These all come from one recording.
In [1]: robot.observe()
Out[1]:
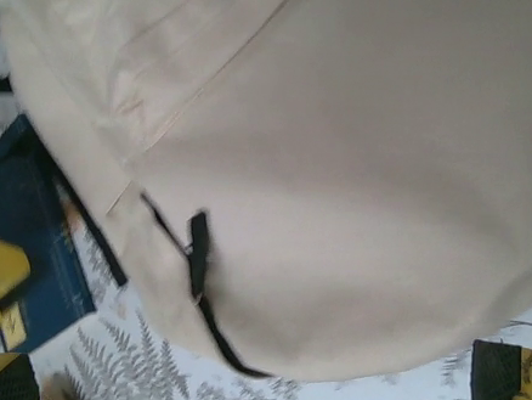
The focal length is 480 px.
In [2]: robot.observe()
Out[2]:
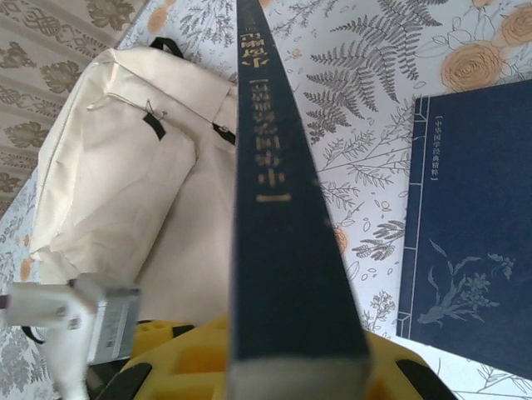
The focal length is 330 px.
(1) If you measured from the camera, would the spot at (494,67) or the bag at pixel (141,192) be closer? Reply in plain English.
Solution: The nearer to the camera, of the spot at (494,67) and the bag at pixel (141,192), is the spot at (494,67).
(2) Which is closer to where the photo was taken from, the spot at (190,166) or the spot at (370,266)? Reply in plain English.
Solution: Comparing how far the spot at (190,166) and the spot at (370,266) are from the camera, the nearer is the spot at (370,266).
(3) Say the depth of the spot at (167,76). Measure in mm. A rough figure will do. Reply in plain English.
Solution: In camera coordinates, the spot at (167,76) has a depth of 385 mm.
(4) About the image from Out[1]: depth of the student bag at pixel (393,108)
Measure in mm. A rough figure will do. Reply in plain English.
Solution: The photo places the student bag at pixel (393,108) at a depth of 180 mm.
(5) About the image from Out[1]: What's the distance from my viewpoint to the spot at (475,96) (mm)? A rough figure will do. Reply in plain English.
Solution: The spot at (475,96) lies at roughly 161 mm from the camera.
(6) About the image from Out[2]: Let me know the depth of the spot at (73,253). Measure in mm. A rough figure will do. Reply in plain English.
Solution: The estimated depth of the spot at (73,253) from the camera is 431 mm.
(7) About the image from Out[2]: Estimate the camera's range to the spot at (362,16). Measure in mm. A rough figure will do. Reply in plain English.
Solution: From the lens, the spot at (362,16) is about 296 mm away.
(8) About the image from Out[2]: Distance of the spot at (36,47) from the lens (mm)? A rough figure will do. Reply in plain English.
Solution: The camera sees the spot at (36,47) at a depth of 483 mm.
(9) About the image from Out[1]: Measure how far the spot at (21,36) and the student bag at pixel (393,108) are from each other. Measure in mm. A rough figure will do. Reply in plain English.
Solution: The 3D distance between the spot at (21,36) and the student bag at pixel (393,108) comes to 280 mm.
